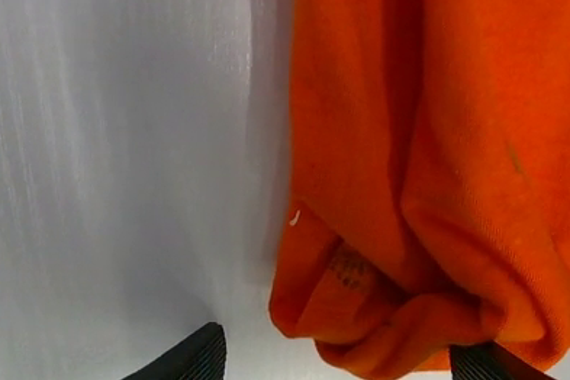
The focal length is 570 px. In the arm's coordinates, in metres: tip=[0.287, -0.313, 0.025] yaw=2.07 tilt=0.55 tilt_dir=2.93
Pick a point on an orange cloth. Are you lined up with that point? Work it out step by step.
Orange cloth: pixel (531, 102)
Spot straight below the gripper: (335, 342)
Error right in the picture ≈ 0.044 m
Error up in the picture ≈ 0.062 m
Picture right, in the arm's axes = (cos(yaw), sin(yaw)) = (cos(2.07), sin(2.07)) = (-0.479, 0.878)
Picture up, in the arm's axes = (-sin(yaw), cos(yaw)) = (-0.878, -0.479)
Move = error right * picture right + error up * picture up = 0.044 * (-0.479, 0.878) + 0.062 * (-0.878, -0.479) = (-0.076, 0.009) m
New position = tip + move = (0.287, -0.313) + (-0.076, 0.009) = (0.211, -0.304) m
Length of the move = sqrt((-0.076)^2 + 0.009^2) = 0.077 m
Lined up (within 0.02 m)? 0.077 >= 0.02, so no
